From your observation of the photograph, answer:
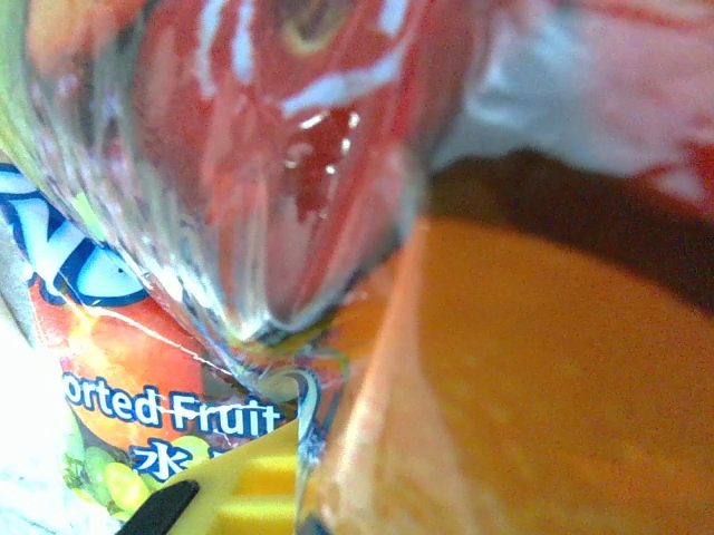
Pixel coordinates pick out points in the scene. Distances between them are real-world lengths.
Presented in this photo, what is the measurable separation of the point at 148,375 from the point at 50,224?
7.1 cm

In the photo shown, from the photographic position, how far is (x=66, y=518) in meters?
0.255

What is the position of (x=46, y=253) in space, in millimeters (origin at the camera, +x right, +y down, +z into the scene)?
(-125, -6, 173)

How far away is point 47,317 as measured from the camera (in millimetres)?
183

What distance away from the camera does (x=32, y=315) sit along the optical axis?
0.189 m

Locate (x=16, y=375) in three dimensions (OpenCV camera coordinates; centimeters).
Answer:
(-17.1, 5.4, 21.5)

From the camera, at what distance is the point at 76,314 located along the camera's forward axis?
0.177 meters

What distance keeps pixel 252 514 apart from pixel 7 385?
0.766ft

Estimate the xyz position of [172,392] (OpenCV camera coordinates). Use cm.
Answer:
(-7.5, 5.0, 17.5)

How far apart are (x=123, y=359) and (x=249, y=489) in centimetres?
13.6

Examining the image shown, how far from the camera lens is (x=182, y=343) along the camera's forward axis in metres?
0.170

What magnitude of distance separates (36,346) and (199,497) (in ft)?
0.631

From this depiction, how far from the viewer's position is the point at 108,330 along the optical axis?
6.89 inches

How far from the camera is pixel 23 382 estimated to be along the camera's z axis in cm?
21.6

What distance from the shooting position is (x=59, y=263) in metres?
0.173

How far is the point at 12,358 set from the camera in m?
0.211
